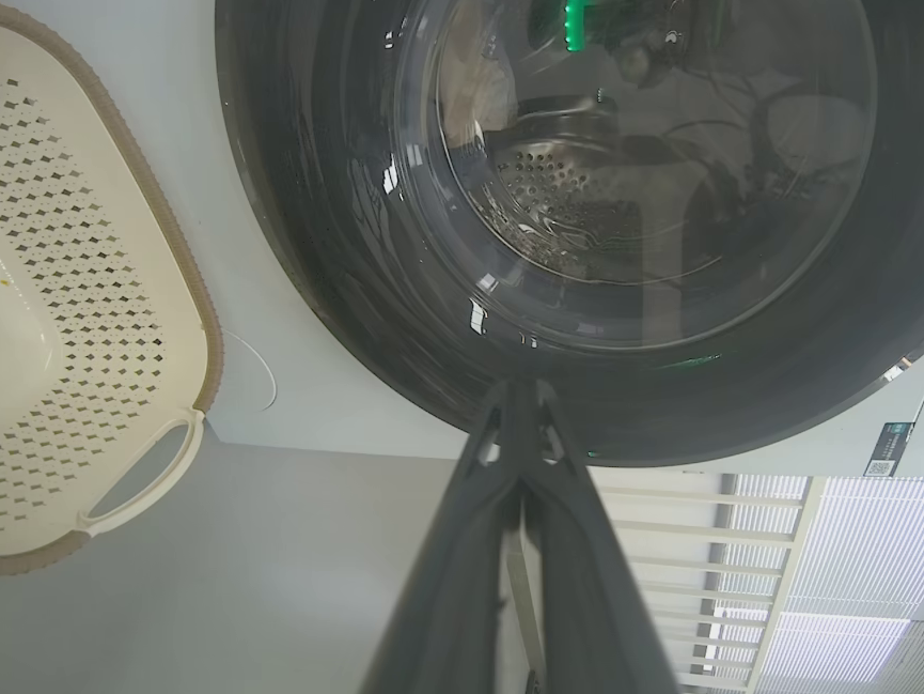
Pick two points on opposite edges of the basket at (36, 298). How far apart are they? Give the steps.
Physical size ≈ 30.8 cm
Edges: (36, 22), (36, 567)
Apparent size = 567 - 22 = 545 px
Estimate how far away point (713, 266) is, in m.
0.352
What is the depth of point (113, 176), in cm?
35.2
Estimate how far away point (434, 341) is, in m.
0.382
